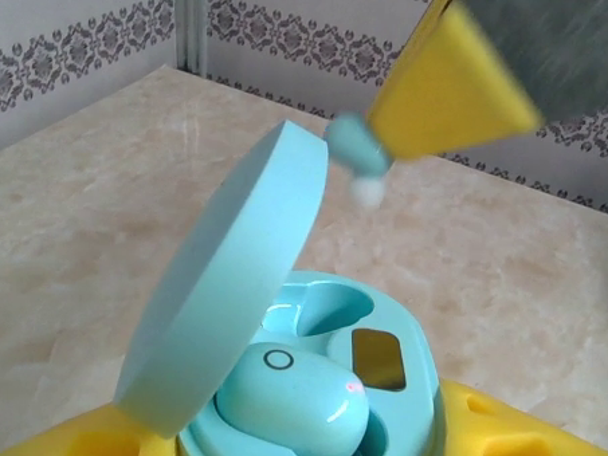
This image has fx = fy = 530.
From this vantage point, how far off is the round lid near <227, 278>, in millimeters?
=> 59 mm
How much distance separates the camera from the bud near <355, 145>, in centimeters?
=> 14.1 cm
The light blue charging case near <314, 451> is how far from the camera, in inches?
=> 2.6 in
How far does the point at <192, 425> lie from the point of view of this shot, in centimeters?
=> 6.9 cm
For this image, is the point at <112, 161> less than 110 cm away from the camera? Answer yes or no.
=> yes
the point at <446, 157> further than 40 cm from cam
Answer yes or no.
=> yes
